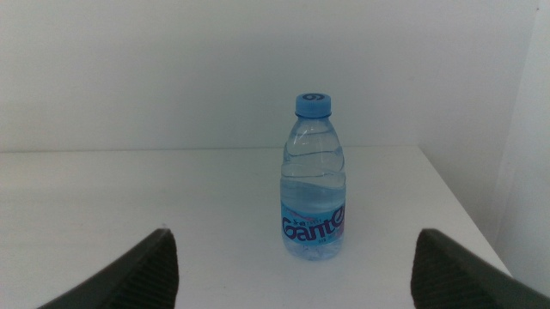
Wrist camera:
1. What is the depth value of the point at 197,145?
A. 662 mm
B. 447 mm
A
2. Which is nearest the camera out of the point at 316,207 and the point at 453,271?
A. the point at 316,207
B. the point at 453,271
B
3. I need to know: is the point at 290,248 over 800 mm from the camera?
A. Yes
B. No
B
